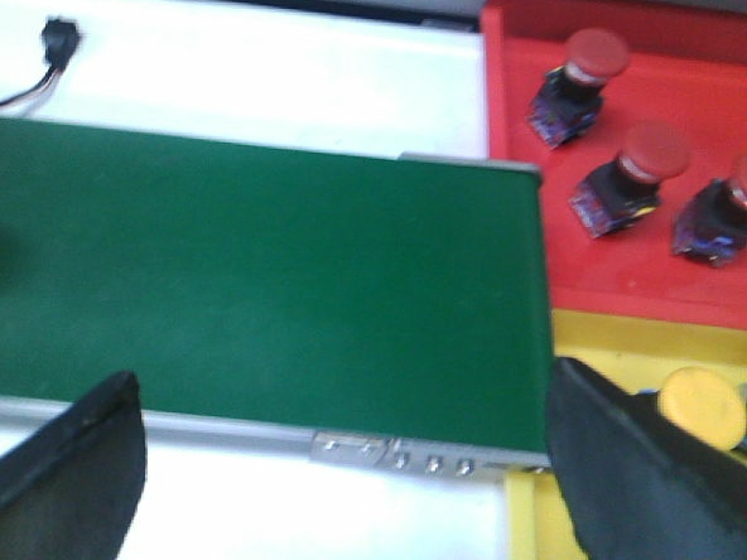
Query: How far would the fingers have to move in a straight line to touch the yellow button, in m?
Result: 0.228 m.
